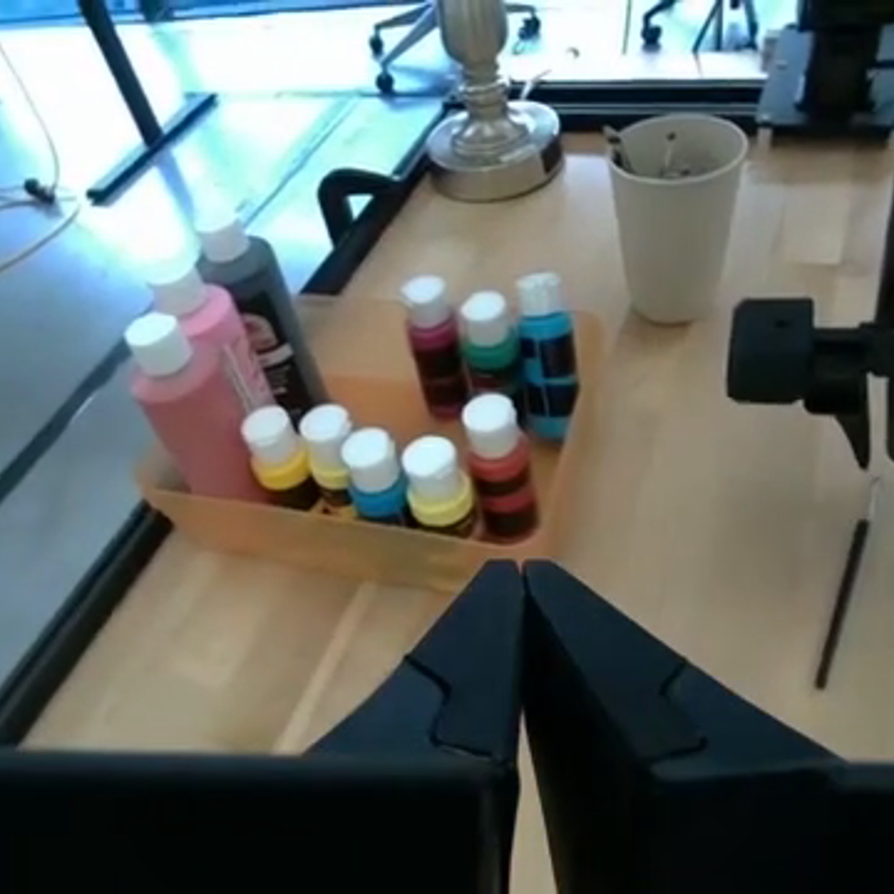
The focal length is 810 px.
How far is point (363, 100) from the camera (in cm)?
292.4
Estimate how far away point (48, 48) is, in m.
3.874
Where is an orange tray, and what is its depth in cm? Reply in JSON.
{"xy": [346, 532], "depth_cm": 42.9}
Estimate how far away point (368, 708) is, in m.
0.066
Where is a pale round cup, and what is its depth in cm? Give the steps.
Position in the image: (676, 214)
Endpoints: (679, 115), (679, 324)
Size in pixels = 324 − 115 = 209 px
Physical size ≈ 13.9 cm
Depth = focal length × physical size ÷ size in pixels = 810 × 13.9 ÷ 209 = 53.9 cm
